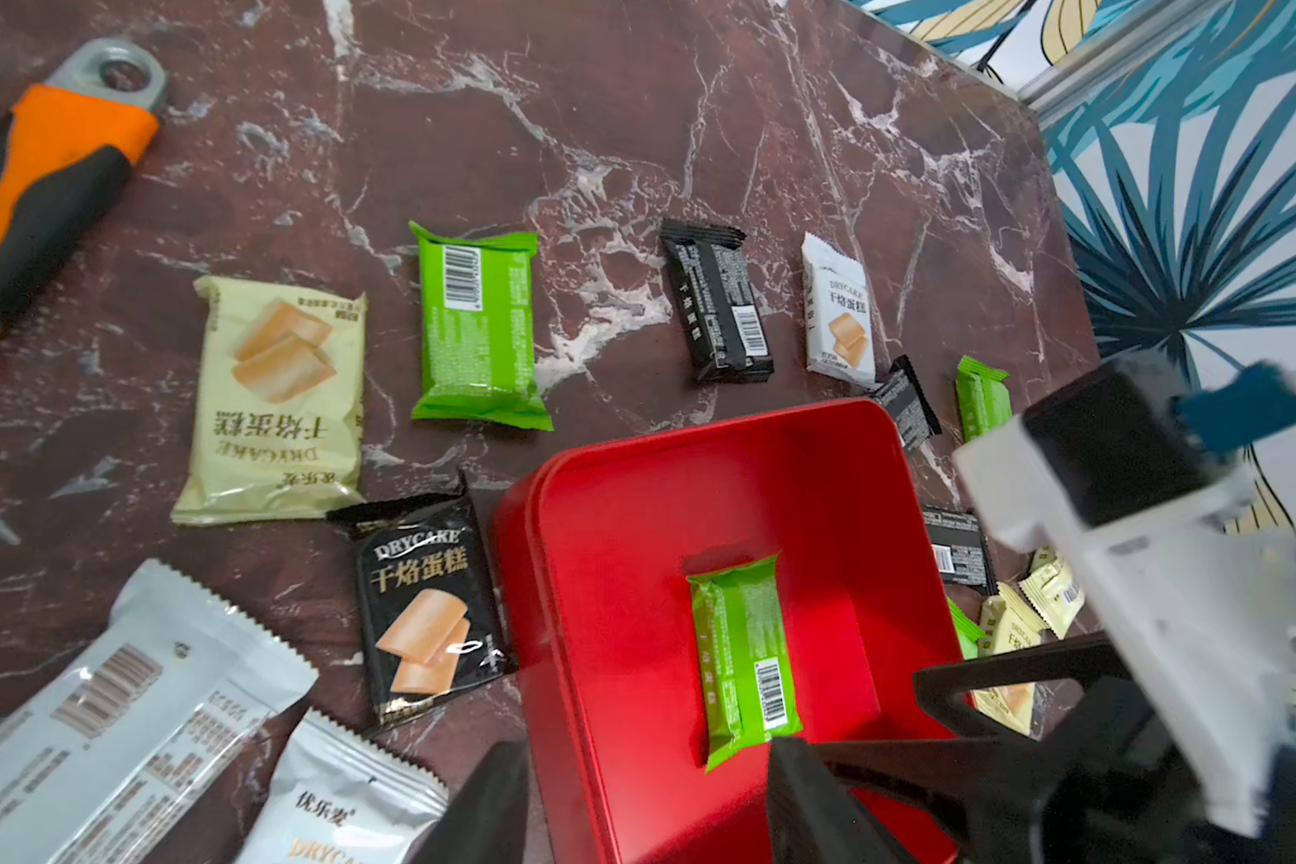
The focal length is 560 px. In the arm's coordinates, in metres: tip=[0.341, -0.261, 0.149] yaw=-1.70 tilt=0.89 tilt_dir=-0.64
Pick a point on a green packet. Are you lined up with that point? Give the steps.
Green packet: at (479, 382)
Spot straight below the gripper: (471, 690)
Offset right in the picture ≈ -0.006 m
Offset up in the picture ≈ 0.105 m
Picture right, in the arm's axes = (cos(yaw), sin(yaw)) = (cos(-1.70), sin(-1.70)) = (-0.129, -0.992)
Picture up, in the arm's axes = (-sin(yaw), cos(yaw)) = (0.992, -0.129)
Move = offset right · picture right + offset up · picture up = -0.006 · (-0.129, -0.992) + 0.105 · (0.992, -0.129) = (0.105, -0.008) m
New position = tip + move = (0.341, -0.261) + (0.105, -0.008) = (0.446, -0.269) m
Length of the move = √(0.105² + (-0.008)²) = 0.105 m
Lined up (within 0.02 m)? 0.105 ≥ 0.02, so no
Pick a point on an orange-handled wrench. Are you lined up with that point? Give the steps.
Orange-handled wrench: at (45, 172)
Spot straight below the gripper: (471, 690)
Offset right in the picture ≈ -0.137 m
Offset up in the picture ≈ 0.143 m
Picture right, in the arm's axes = (cos(yaw), sin(yaw)) = (cos(-1.70), sin(-1.70)) = (-0.129, -0.992)
Picture up, in the arm's axes = (-sin(yaw), cos(yaw)) = (0.992, -0.129)
Move = offset right · picture right + offset up · picture up = -0.137 · (-0.129, -0.992) + 0.143 · (0.992, -0.129) = (0.160, 0.117) m
New position = tip + move = (0.341, -0.261) + (0.160, 0.117) = (0.501, -0.144) m
Length of the move = √(0.160² + 0.117²) = 0.198 m
Lined up (within 0.02 m)? 0.198 ≥ 0.02, so no
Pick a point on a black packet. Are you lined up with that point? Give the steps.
Black packet: at (722, 320)
Spot straight below the gripper: (471, 690)
Offset right in the picture ≈ 0.112 m
Offset up in the picture ≈ 0.159 m
Picture right, in the arm's axes = (cos(yaw), sin(yaw)) = (cos(-1.70), sin(-1.70)) = (-0.129, -0.992)
Picture up, in the arm's axes = (-sin(yaw), cos(yaw)) = (0.992, -0.129)
Move = offset right · picture right + offset up · picture up = 0.112 · (-0.129, -0.992) + 0.159 · (0.992, -0.129) = (0.143, -0.132) m
New position = tip + move = (0.341, -0.261) + (0.143, -0.132) = (0.484, -0.393) m
Length of the move = √(0.143² + (-0.132)²) = 0.195 m
Lined up (within 0.02 m)? 0.195 ≥ 0.02, so no
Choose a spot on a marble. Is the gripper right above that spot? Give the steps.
Marble: at (562, 96)
Spot straight below the gripper: (471, 690)
Offset right in the picture ≈ 0.027 m
Offset up in the picture ≈ 0.262 m
Picture right, in the arm's axes = (cos(yaw), sin(yaw)) = (cos(-1.70), sin(-1.70)) = (-0.129, -0.992)
Picture up, in the arm's axes = (-sin(yaw), cos(yaw)) = (0.992, -0.129)
Move = offset right · picture right + offset up · picture up = 0.027 · (-0.129, -0.992) + 0.262 · (0.992, -0.129) = (0.256, -0.061) m
New position = tip + move = (0.341, -0.261) + (0.256, -0.061) = (0.597, -0.322) m
Length of the move = √(0.256² + (-0.061)²) = 0.263 m
Lined up (within 0.02 m)? 0.263 ≥ 0.02, so no
